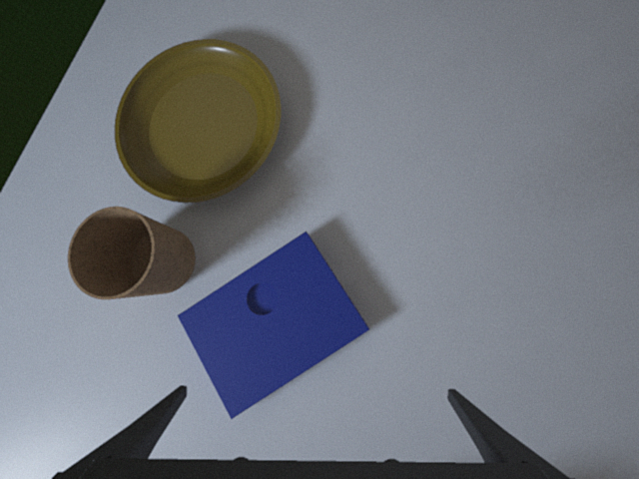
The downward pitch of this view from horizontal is 79 degrees.
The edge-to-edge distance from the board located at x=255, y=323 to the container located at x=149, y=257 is 0.019 meters.
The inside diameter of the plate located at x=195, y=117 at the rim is 0.125 meters.
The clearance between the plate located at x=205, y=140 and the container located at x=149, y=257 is 0.018 meters.
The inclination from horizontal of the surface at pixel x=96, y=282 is 87 degrees.
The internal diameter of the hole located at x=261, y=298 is 0.022 meters.
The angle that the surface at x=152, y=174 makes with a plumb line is 61 degrees.
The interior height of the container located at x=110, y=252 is 0.051 meters.
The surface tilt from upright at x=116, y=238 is 3 degrees.
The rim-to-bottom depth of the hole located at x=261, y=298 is 0.004 meters.
